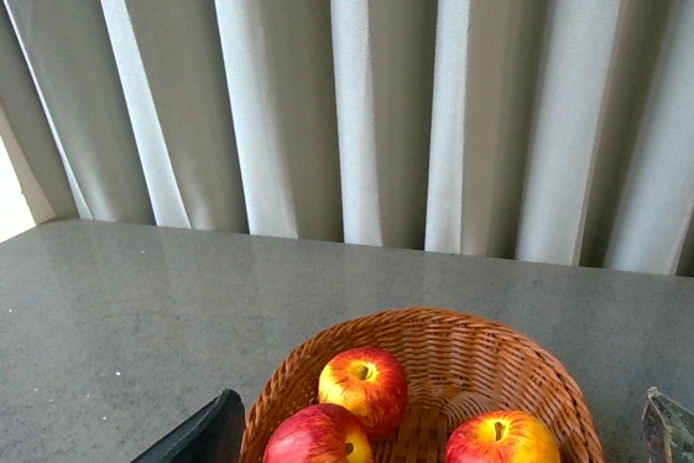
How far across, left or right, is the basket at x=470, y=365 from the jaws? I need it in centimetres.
6.0 cm right
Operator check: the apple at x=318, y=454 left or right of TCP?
Left
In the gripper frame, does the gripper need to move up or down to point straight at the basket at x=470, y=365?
Down
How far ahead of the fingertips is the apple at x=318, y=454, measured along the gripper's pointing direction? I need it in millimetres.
130 mm
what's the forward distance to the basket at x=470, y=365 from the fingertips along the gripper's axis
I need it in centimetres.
27.7 cm
